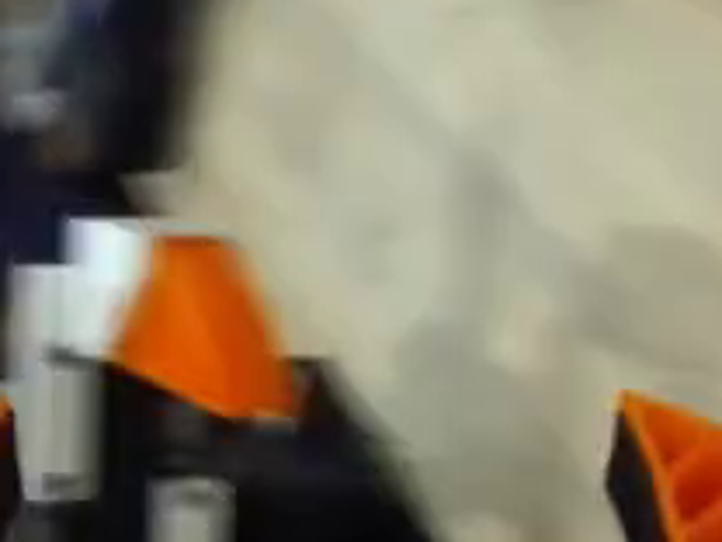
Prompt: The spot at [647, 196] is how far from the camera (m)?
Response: 0.424

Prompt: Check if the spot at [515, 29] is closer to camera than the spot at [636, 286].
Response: nope

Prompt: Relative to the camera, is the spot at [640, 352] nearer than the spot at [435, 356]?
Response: yep

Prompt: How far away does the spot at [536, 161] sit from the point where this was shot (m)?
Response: 0.482

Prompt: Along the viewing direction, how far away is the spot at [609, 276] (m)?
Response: 0.441

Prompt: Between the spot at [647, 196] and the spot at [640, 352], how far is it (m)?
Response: 0.051

